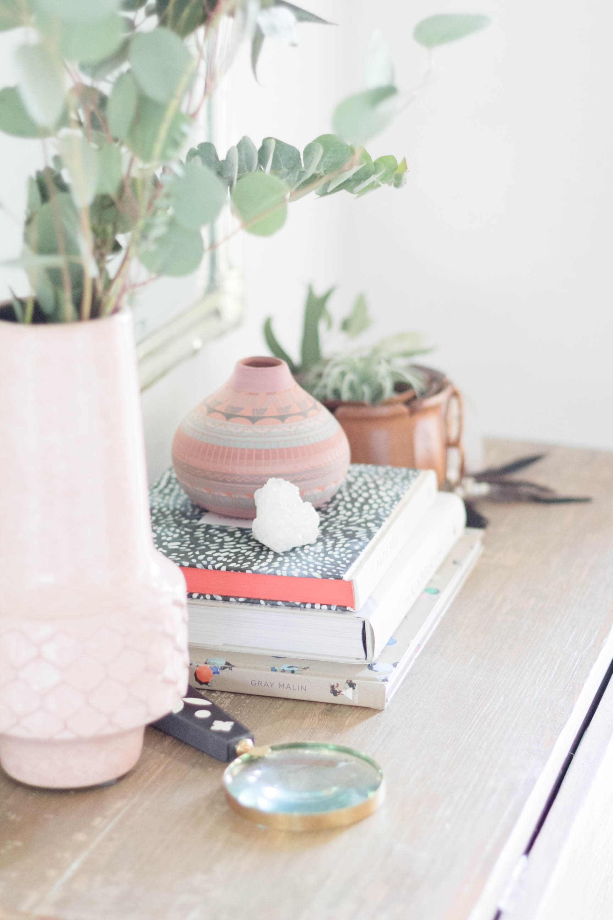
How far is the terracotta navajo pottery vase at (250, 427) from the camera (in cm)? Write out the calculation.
Edges: (171, 450), (349, 450)
Real size ≈ 13.6 cm
Apparent size = 349 - 171 = 178 px
Focal length ≈ 1990 px
Distance = focal length · real size / apparent size = 1990 · 13.6 / 178 = 152.0 cm
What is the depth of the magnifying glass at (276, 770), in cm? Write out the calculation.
Edges: (153, 722), (375, 809)
Real size ≈ 15.9 cm
Apparent size = √((375 - 153)² + (809 - 722)²) = 238 px
Distance = focal length · real size / apparent size = 1990 · 15.9 / 238 = 132.9 cm
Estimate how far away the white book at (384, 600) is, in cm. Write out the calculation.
Edges: (189, 639), (465, 523)
Real size ≈ 21.6 cm
Apparent size = √((465 - 189)² + (639 - 523)²) = 299 px
Distance = focal length · real size / apparent size = 1990 · 21.6 / 299 = 143.8 cm
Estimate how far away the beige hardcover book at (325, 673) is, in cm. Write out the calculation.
Edges: (189, 674), (482, 549)
Real size ≈ 23.0 cm
Apparent size = √((482 - 189)² + (674 - 549)²) = 319 px
Distance = focal length · real size / apparent size = 1990 · 23.0 / 319 = 143.5 cm
